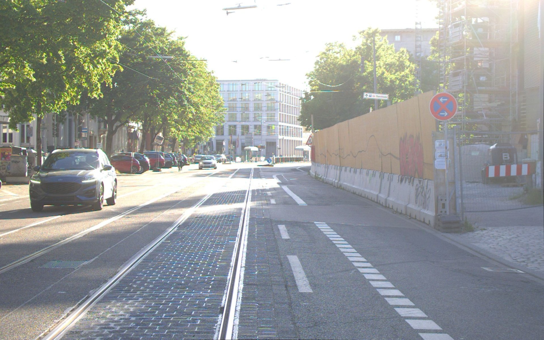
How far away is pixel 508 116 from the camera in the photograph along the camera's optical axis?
199ft

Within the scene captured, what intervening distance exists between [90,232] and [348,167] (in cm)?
2807

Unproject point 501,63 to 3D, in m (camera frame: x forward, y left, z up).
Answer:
(63.05, -14.99, 6.65)

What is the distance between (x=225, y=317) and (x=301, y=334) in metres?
1.05

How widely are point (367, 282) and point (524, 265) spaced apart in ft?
14.1

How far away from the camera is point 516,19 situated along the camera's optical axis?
61713mm

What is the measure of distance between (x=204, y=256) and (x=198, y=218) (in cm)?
874

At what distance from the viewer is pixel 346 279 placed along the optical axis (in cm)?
1185

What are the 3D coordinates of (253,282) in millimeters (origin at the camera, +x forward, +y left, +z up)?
(11316, 190, -1340)

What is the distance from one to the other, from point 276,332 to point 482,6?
177 ft

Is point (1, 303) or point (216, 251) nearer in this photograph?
point (1, 303)

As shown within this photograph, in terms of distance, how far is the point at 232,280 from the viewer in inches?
458

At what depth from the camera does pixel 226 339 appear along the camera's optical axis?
26.4ft

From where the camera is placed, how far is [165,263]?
13.3m

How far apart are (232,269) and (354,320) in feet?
12.5

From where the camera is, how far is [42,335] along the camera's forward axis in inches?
319

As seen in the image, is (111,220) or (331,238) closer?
(331,238)

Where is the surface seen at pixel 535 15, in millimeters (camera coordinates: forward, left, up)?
(58694, -16017, 9079)

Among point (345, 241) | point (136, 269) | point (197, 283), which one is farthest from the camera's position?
point (345, 241)

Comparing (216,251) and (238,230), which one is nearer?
(216,251)

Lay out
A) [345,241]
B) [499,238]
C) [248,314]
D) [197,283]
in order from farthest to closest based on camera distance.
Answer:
1. [499,238]
2. [345,241]
3. [197,283]
4. [248,314]

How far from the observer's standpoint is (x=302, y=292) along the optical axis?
10.7 metres

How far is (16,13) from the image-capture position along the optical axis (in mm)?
30640
